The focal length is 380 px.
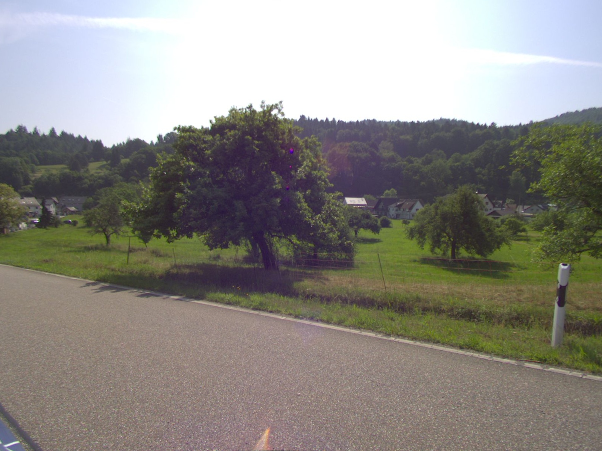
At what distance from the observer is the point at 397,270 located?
4351cm

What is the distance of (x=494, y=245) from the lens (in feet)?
157

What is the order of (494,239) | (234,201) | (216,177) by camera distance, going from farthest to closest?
1. (494,239)
2. (216,177)
3. (234,201)

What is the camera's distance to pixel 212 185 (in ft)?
38.9

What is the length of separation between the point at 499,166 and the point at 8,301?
23345 mm

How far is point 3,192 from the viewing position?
73.6 m

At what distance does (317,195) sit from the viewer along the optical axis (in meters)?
13.4

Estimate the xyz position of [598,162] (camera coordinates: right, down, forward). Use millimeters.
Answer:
(11592, -2400, 15394)

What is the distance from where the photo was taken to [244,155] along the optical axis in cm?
1202

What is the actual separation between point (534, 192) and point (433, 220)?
32608 mm

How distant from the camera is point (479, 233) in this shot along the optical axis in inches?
1879

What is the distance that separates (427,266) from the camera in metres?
46.8

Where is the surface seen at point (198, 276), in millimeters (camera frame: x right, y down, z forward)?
(-3282, 1590, 11762)

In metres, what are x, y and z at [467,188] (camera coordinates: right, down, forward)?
(20.91, -4.55, 48.78)

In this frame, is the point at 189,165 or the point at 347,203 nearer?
the point at 189,165

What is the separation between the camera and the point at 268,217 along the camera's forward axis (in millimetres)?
10611

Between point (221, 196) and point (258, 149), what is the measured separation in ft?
6.11

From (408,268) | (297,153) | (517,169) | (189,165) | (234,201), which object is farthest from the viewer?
(408,268)

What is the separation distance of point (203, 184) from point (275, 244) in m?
6.01

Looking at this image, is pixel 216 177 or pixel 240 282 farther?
pixel 216 177

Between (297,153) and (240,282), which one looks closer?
(240,282)

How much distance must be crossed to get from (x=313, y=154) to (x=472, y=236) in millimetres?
37813

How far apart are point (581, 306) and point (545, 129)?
710 inches
